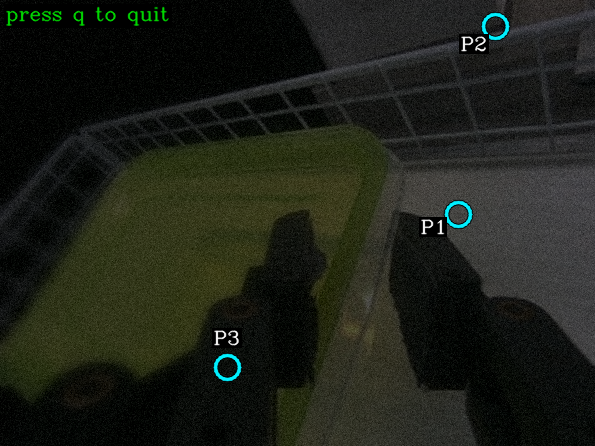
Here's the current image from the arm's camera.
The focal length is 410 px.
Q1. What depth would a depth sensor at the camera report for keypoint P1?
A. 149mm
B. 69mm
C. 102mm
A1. A

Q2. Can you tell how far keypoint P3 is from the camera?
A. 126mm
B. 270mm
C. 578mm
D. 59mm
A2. D

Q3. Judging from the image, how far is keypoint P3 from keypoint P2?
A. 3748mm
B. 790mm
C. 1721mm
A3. C

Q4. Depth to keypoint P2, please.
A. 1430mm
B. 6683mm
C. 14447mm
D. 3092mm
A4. A

